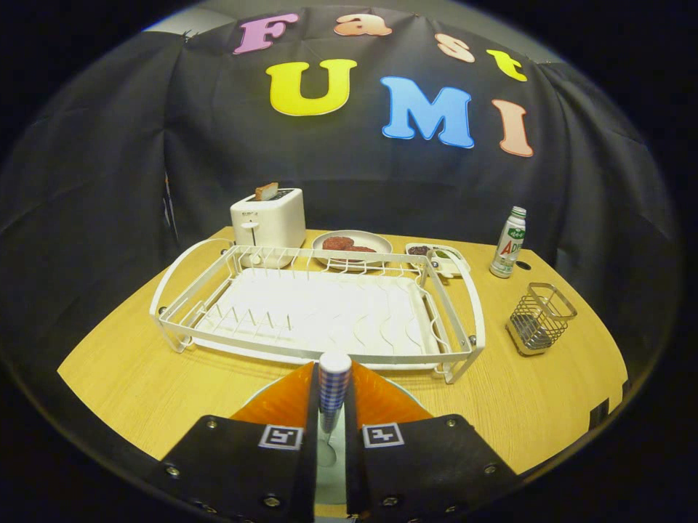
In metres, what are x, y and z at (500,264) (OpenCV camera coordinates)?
(0.371, 0.003, 0.499)

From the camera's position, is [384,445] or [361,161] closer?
[384,445]

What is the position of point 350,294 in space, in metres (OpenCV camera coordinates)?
(0.002, 0.067, 0.418)

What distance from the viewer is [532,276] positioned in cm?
51.2

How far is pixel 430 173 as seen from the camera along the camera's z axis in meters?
0.742

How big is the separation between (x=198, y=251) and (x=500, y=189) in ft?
3.499

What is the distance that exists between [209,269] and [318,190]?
51.6 cm

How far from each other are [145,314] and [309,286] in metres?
0.335

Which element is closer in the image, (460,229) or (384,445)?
(384,445)

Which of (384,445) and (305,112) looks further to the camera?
(305,112)

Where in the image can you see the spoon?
(333, 388)

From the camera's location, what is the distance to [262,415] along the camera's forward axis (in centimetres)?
7.3

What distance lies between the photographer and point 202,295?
1.263 ft

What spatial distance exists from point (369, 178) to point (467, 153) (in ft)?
1.276

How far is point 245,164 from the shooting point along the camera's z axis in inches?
27.66

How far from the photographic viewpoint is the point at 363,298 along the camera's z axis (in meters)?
0.408

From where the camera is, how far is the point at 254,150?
2.242 ft

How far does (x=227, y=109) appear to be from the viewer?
60.0cm
